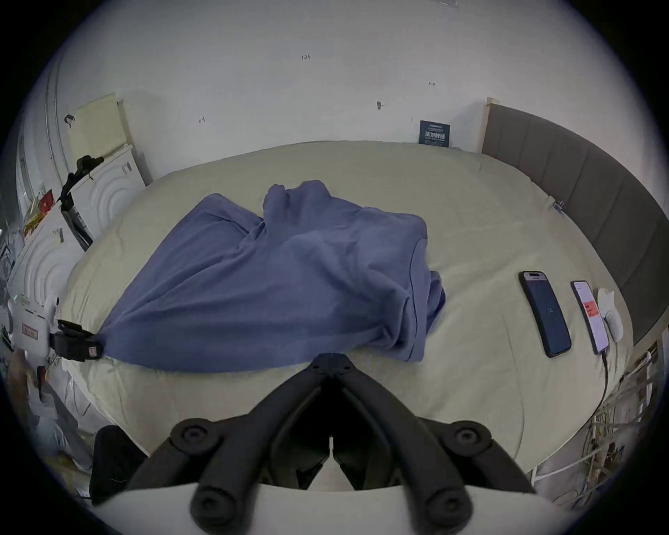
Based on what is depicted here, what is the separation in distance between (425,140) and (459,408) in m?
1.147

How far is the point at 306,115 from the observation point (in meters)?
0.799

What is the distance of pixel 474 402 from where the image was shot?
13.9 cm

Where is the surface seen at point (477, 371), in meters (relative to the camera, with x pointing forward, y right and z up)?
(0.160, 0.156, -0.113)

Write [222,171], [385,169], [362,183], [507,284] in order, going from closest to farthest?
[507,284]
[362,183]
[385,169]
[222,171]

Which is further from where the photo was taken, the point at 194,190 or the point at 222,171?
the point at 222,171

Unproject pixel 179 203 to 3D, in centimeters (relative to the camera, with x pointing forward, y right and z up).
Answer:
(48.8, -50.2, 20.8)

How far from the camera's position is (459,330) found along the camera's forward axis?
196mm

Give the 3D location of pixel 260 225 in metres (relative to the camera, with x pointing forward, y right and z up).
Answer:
(0.300, -0.120, 0.068)

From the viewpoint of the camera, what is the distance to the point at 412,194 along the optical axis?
39.3cm

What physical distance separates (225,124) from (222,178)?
0.569 m

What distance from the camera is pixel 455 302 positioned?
0.220 metres

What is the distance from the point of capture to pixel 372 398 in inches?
2.55

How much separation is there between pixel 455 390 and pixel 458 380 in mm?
11

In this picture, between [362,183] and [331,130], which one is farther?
[331,130]

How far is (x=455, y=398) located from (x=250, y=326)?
9.13 inches

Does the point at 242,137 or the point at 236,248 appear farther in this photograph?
the point at 242,137

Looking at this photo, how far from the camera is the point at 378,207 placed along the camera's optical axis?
36.2 cm

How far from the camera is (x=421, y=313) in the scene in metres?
0.173

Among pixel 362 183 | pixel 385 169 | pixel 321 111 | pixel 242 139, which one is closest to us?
pixel 362 183

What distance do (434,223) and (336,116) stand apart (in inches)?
33.35

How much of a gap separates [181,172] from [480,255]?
1.426m

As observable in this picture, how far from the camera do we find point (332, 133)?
869 mm
